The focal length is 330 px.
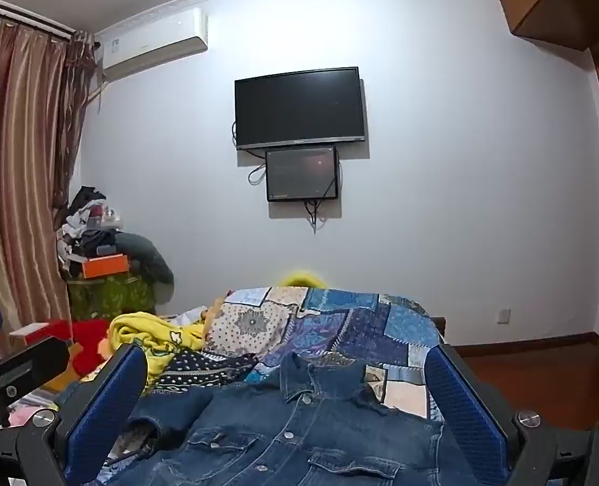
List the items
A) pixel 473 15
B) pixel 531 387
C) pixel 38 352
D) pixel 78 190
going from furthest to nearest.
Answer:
pixel 78 190
pixel 473 15
pixel 531 387
pixel 38 352

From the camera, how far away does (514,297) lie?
1696 millimetres

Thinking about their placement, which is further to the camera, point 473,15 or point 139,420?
point 473,15

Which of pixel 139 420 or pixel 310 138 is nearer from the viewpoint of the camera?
pixel 139 420

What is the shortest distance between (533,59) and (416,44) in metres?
0.83

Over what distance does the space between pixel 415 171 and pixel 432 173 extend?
10.4cm

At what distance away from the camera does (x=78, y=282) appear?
1648mm

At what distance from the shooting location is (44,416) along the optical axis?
2.39 inches

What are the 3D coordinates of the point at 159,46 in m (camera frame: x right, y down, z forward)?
(-0.910, -1.324, 1.772)

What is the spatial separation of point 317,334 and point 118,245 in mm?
1382

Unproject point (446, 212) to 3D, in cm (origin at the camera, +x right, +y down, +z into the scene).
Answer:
(82.5, -17.7, 172.6)

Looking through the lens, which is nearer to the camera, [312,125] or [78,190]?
[312,125]

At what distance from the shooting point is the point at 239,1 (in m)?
1.78

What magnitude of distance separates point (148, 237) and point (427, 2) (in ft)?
7.93

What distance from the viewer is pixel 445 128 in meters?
1.67

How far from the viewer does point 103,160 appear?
2.09 meters

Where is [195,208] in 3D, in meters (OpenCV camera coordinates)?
(-0.649, -0.220, 1.995)

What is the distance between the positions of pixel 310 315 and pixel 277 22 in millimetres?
1790

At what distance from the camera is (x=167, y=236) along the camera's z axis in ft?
6.73

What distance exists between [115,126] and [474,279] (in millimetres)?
2619

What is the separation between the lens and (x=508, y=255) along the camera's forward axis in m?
1.68

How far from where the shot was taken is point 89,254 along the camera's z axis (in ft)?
5.46

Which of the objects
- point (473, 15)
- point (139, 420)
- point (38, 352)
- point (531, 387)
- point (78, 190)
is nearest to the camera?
point (38, 352)
